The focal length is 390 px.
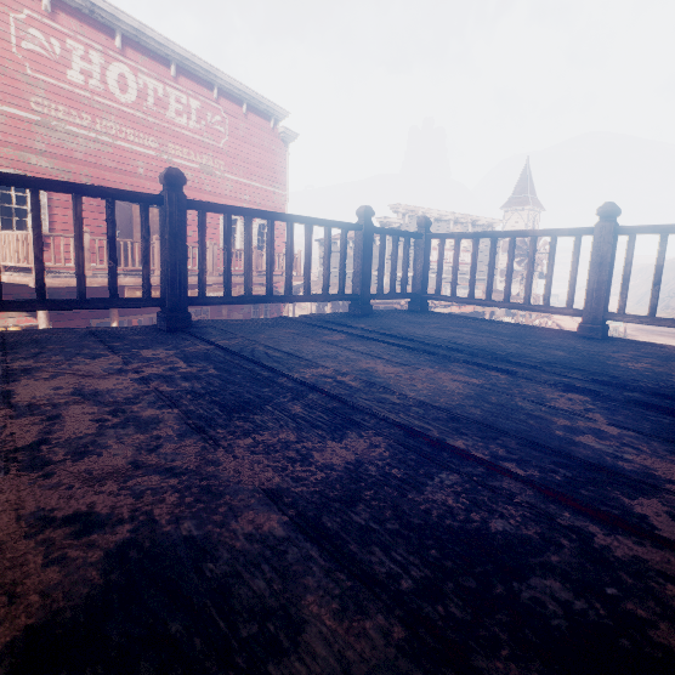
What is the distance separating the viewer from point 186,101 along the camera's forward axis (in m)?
14.4

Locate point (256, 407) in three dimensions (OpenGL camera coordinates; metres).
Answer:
(-0.29, -0.25, -1.41)

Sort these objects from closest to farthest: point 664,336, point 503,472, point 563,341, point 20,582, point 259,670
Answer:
point 259,670 < point 20,582 < point 503,472 < point 563,341 < point 664,336

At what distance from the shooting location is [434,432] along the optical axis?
1.22 m

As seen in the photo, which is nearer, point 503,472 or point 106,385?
point 503,472

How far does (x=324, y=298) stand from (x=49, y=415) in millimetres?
2679

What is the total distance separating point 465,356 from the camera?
2.35 m

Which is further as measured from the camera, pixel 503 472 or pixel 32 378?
pixel 32 378

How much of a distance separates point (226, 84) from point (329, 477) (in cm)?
1882

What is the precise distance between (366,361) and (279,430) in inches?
38.1

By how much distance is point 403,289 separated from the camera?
4.49m

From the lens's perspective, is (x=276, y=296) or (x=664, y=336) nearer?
(x=276, y=296)

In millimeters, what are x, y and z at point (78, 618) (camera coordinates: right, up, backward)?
(-357, -386, -564)

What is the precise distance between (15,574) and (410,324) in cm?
315

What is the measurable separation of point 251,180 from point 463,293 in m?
13.2

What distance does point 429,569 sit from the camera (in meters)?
0.69

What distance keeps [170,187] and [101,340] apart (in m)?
1.13

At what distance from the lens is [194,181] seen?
1526cm

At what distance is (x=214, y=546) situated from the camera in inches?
27.9

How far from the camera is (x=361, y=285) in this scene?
3.97m

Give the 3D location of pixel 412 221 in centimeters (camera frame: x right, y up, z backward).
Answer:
(435, 679, -2219)

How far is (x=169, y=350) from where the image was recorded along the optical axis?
221cm

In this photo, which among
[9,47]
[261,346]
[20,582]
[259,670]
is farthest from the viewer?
[9,47]
